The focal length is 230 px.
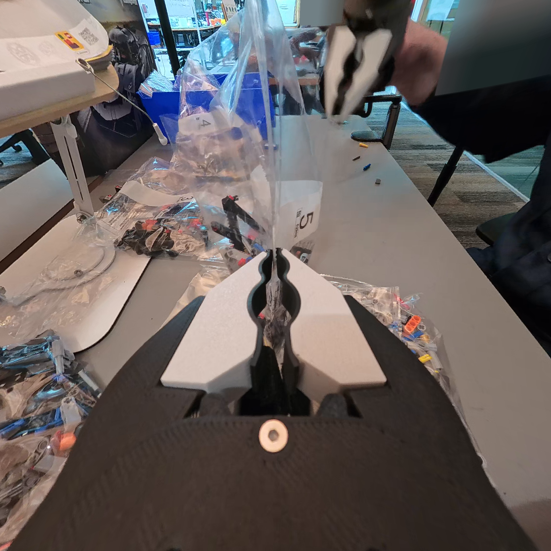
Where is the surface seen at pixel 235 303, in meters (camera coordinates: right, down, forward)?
(-0.016, 0.011, 0.091)

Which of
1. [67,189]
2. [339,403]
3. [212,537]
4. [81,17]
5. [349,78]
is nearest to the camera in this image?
[212,537]

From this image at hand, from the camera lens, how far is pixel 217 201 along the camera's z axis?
15.5cm

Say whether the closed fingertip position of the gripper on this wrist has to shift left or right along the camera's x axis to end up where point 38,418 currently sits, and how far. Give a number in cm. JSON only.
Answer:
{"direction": "left", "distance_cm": 16.8}

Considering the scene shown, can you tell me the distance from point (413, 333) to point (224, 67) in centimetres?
46.4

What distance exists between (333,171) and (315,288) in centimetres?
42.6

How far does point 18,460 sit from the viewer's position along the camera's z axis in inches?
5.73

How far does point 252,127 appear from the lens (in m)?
0.19

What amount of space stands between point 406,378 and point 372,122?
3606 millimetres

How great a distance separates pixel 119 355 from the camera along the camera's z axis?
21.2 centimetres

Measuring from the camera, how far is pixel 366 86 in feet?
0.90

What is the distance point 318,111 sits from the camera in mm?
1016

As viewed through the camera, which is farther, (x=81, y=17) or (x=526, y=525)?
(x=81, y=17)

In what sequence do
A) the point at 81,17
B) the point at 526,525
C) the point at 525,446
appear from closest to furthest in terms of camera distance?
the point at 526,525 → the point at 525,446 → the point at 81,17

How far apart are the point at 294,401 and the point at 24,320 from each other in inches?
10.89

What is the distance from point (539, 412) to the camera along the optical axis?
17.7 centimetres

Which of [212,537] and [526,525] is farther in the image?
[526,525]

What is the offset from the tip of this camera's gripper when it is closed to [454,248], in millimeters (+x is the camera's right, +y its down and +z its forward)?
(233, -19, 149)

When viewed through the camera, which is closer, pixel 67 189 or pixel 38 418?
pixel 38 418

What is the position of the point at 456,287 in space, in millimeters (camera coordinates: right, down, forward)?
(203, 14, 259)

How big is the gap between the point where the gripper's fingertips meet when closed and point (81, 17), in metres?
0.32

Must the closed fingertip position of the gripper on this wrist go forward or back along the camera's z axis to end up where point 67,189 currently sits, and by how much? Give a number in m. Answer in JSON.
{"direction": "forward", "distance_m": 0.272}

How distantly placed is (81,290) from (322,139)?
0.58 meters

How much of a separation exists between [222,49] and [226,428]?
43.9 centimetres

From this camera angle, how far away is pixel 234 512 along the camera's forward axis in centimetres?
4.0

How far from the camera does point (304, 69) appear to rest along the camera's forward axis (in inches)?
54.35

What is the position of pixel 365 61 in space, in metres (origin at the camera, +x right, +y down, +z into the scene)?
(0.106, -0.252, 0.272)
